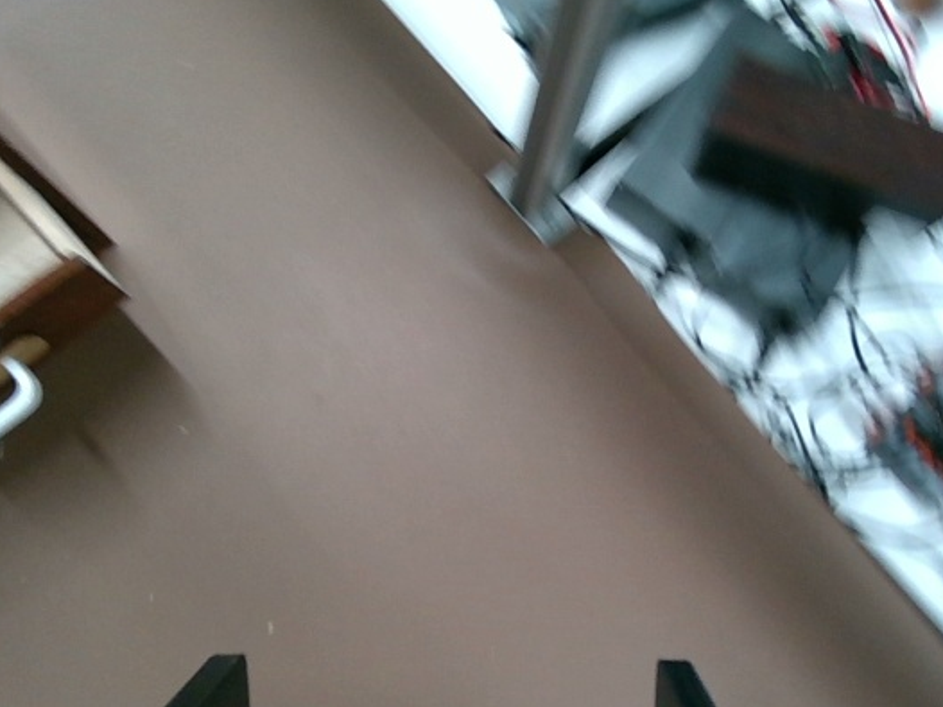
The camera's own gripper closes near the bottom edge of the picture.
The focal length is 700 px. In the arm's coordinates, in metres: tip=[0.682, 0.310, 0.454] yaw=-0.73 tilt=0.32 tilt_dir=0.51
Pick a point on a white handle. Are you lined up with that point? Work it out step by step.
White handle: pixel (24, 402)
Spot straight below the gripper: (434, 591)
Error right in the image: about -0.271 m
Error up in the image: about 0.132 m
Image right, in the arm's axes = (cos(yaw), sin(yaw)) = (cos(-0.73), sin(-0.73)) = (0.745, -0.667)
Image up, in the arm's axes = (-sin(yaw), cos(yaw)) = (0.667, 0.745)
Move = error right * image right + error up * image up = -0.271 * (0.745, -0.667) + 0.132 * (0.667, 0.745) = (-0.114, 0.279) m
New position = tip + move = (0.682, 0.310) + (-0.114, 0.279) = (0.568, 0.589) m
Distance to move = sqrt((-0.114)^2 + 0.279^2) = 0.301 m
Lined up (within 0.02 m)? 0.301 >= 0.02, so no
